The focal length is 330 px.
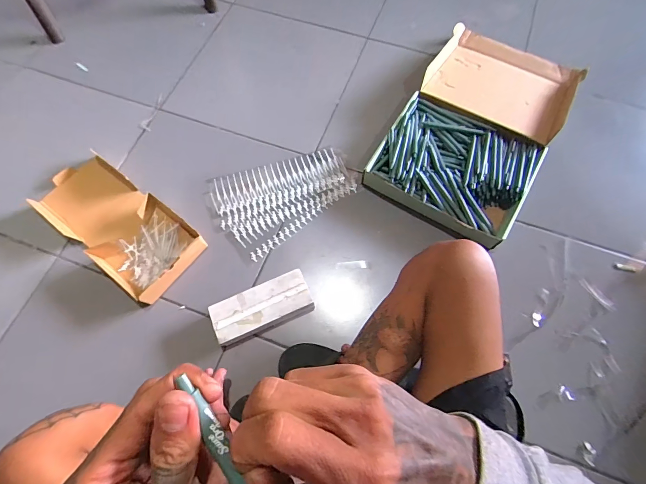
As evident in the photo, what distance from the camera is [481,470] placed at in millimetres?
192

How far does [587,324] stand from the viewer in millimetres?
597

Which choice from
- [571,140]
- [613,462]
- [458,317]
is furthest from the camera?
[571,140]

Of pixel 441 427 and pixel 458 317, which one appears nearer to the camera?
pixel 441 427

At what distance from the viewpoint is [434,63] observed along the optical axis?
775 millimetres

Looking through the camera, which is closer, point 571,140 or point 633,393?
point 633,393

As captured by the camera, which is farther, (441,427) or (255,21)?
(255,21)

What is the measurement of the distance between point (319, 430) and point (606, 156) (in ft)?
3.61

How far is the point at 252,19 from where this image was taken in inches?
34.01

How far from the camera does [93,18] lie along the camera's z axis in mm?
842

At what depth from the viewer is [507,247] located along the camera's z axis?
0.75 m

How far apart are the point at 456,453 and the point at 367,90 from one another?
2.524 feet

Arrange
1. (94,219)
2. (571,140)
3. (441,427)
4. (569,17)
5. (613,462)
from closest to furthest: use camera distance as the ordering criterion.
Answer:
1. (441,427)
2. (613,462)
3. (94,219)
4. (569,17)
5. (571,140)

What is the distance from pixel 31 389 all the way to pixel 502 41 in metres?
1.24

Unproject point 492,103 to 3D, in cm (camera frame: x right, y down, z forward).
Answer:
(36.4, -29.8, 71.8)

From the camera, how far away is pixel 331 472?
14.1 cm

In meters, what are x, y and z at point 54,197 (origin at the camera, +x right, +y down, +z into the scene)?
(-0.565, -0.094, 0.702)

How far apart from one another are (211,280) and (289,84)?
0.52 metres

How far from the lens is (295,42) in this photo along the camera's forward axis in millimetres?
858

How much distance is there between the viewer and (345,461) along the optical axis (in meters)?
0.14

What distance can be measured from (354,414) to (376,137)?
0.67 m

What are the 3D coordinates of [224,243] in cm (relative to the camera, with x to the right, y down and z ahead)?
(-20.2, 0.2, 68.5)

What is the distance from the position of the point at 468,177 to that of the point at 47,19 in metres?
1.03
